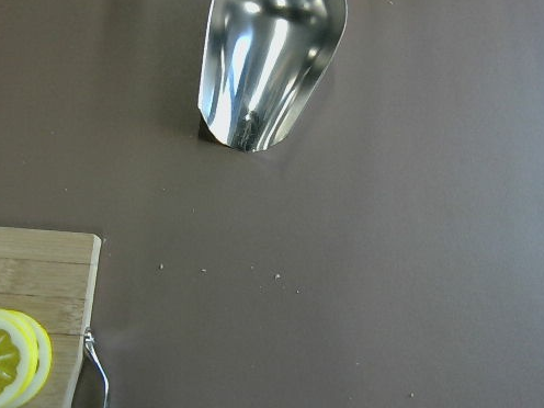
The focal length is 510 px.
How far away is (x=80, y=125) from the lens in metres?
0.369

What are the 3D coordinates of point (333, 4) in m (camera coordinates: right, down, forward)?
(0.045, -0.146, 0.370)

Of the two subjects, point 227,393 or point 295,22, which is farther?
point 295,22

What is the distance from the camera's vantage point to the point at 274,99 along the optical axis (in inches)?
14.43

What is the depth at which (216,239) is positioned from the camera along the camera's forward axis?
0.361 m

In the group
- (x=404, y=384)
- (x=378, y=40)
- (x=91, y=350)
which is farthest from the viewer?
(x=378, y=40)

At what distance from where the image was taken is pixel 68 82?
0.376 metres

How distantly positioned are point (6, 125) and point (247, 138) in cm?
17.4

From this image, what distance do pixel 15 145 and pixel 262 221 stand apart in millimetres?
185

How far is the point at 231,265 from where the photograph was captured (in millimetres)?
358

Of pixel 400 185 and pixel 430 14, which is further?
pixel 430 14

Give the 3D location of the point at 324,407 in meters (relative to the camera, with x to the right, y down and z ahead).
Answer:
(0.035, 0.136, 0.342)

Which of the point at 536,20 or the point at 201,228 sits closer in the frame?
the point at 201,228

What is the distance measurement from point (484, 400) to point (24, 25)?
1.423 feet

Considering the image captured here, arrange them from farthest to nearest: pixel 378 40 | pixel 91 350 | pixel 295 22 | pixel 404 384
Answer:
pixel 378 40 > pixel 295 22 > pixel 404 384 > pixel 91 350

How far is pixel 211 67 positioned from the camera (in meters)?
0.361

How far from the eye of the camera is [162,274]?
351 mm

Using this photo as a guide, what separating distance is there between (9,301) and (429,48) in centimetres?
36.4

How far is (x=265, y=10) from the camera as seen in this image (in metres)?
0.381

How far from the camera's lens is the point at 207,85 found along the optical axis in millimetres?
360

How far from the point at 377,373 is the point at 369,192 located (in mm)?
129

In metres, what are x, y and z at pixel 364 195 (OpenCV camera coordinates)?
(0.070, -0.006, 0.381)

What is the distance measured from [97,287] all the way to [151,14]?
214 millimetres
